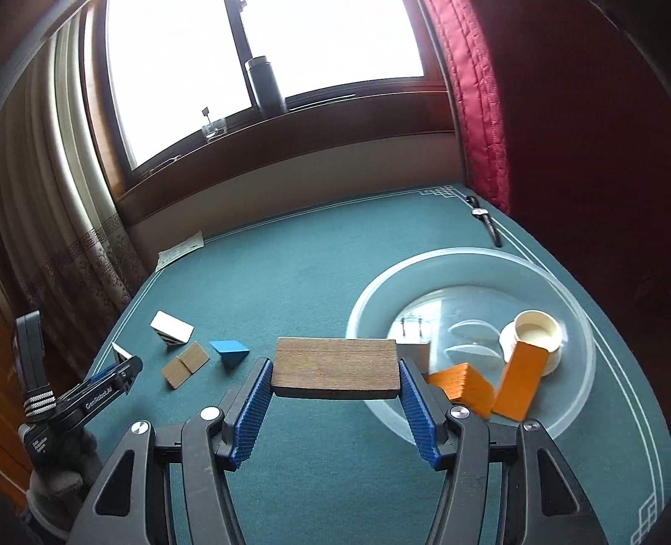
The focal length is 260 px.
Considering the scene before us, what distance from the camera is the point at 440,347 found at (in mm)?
218

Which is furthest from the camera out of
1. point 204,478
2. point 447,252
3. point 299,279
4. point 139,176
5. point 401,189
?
point 139,176

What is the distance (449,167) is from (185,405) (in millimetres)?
700

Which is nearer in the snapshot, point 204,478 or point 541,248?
point 204,478

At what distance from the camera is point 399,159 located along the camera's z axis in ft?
1.790

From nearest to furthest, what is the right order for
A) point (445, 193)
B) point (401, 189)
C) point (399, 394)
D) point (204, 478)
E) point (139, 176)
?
point (204, 478), point (399, 394), point (445, 193), point (401, 189), point (139, 176)

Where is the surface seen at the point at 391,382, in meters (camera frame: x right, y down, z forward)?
(0.024, 0.037, 0.106)

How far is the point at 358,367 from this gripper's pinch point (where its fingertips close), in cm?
2.0

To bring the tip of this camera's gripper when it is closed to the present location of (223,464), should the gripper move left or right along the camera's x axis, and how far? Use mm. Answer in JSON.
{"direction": "left", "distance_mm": 34}

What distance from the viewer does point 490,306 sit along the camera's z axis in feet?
0.777

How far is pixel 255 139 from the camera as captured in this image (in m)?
0.518

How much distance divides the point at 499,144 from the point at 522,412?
0.405 m

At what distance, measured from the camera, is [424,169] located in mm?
555

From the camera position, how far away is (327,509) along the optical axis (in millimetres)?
133

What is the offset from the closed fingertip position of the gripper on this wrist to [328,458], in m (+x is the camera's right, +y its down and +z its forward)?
(-0.007, 0.084, 0.036)

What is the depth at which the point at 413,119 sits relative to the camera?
48.9 centimetres

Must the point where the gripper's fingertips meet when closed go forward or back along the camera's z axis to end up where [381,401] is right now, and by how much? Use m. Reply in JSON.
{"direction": "forward", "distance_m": 0.027}

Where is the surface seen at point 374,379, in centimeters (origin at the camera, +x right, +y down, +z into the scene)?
(1.6, 3.6, 10.8)

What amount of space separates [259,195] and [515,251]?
572mm

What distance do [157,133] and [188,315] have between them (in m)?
0.683

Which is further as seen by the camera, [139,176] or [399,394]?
[139,176]

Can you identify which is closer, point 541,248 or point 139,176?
point 541,248

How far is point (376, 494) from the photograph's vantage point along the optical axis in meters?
0.136

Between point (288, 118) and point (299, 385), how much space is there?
1.972 ft

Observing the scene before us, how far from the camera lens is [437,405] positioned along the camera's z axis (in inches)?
3.08

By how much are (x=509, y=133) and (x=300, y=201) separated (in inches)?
19.36

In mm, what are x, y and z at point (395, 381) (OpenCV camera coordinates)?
(25, 37, 106)
